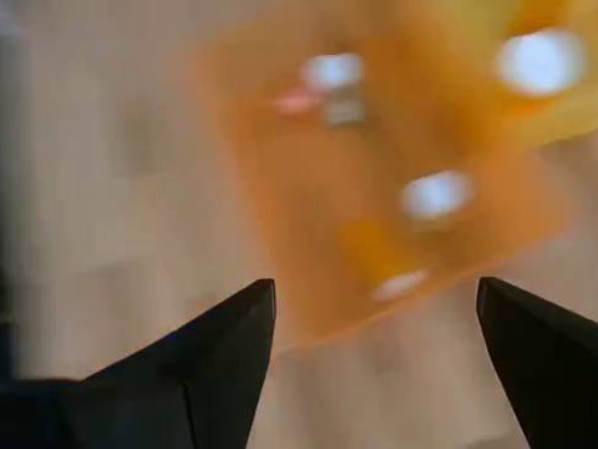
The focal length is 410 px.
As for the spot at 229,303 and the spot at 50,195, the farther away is the spot at 50,195.
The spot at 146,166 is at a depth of 35.4 centimeters.
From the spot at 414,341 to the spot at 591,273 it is 13.6 centimeters.
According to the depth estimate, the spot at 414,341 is 27.6 centimeters from the camera.
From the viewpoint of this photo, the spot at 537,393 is 7.4 centimeters away.
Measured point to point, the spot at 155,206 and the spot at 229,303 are 27.2 centimeters apart.
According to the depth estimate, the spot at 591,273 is 26.5 centimeters from the camera.
